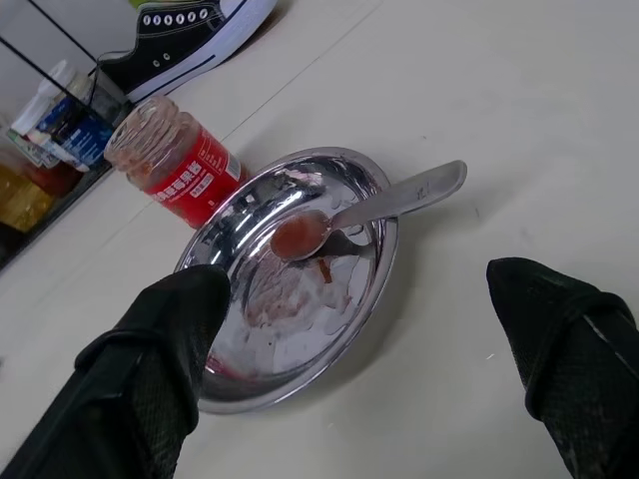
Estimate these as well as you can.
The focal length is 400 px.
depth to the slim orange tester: Can't see any slim orange tester.
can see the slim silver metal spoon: Yes.
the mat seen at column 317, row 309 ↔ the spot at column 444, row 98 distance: No mat visible.
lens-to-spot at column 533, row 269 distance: 3.3 inches.
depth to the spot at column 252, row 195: 9.5 inches.
